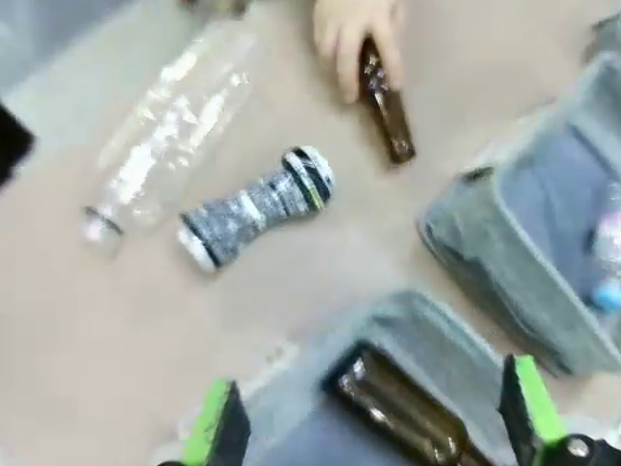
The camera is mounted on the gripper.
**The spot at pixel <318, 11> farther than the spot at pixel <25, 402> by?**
around 123 mm

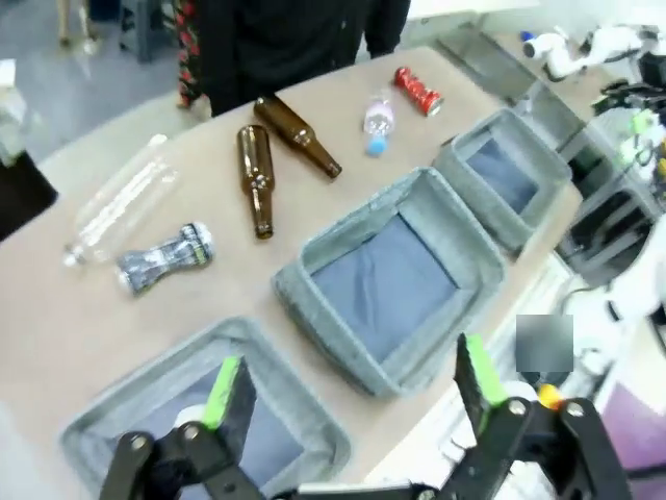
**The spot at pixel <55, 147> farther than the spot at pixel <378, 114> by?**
around 756 mm

